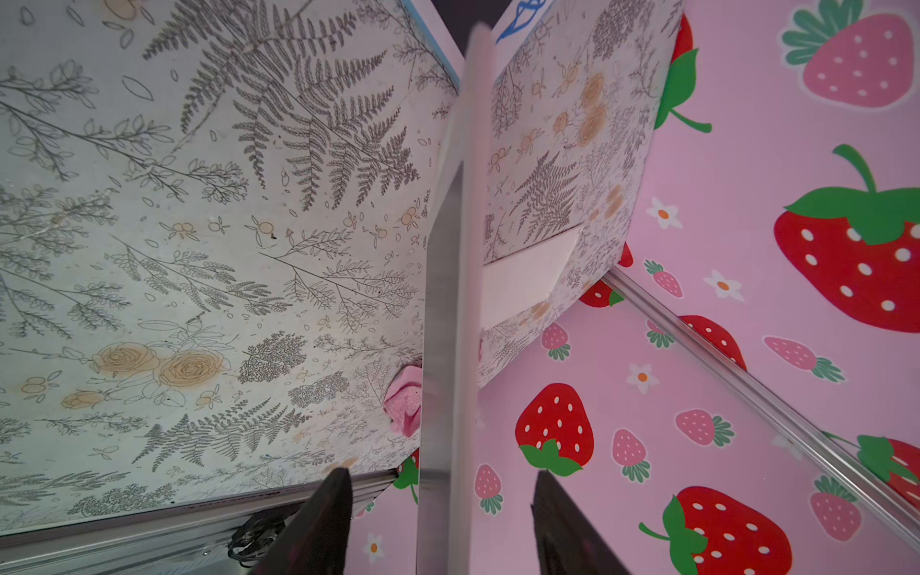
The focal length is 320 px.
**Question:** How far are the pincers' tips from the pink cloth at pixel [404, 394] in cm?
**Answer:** 38.7 centimetres

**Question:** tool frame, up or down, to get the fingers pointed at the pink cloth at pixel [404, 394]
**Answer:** down

